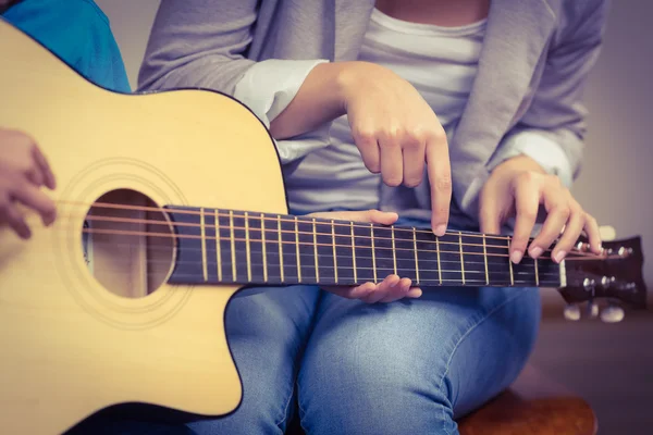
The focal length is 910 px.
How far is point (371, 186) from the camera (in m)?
1.032
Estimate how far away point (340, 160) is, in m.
1.011
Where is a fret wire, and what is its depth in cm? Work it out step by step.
Position in the image: (204, 245)
Opposite edges: (201, 208), (206, 281)
Size in the image = sqrt((206 - 201)^2 + (281 - 208)^2) = 73 px
Physical size: about 5.9 cm
Depth = focal length * physical size / size in the image = 910 * 5.9 / 73 = 73.5 cm
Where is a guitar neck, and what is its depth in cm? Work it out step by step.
Position in the image: (340, 252)
Opposite edges: (180, 243), (558, 265)
Size in the image = sqrt((558 - 180)^2 + (265 - 243)^2) = 379 px
Physical size: about 33.4 cm
Depth = focal length * physical size / size in the image = 910 * 33.4 / 379 = 80.2 cm
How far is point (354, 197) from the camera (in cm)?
102.4
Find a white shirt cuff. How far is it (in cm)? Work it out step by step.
Position in the image: (276, 97)
Opposite edges: (262, 61), (305, 154)
Size in the image = sqrt((305 - 262)^2 + (154 - 61)^2) = 102 px
Physical size: about 10.0 cm
Depth = focal length * physical size / size in the image = 910 * 10.0 / 102 = 89.2 cm
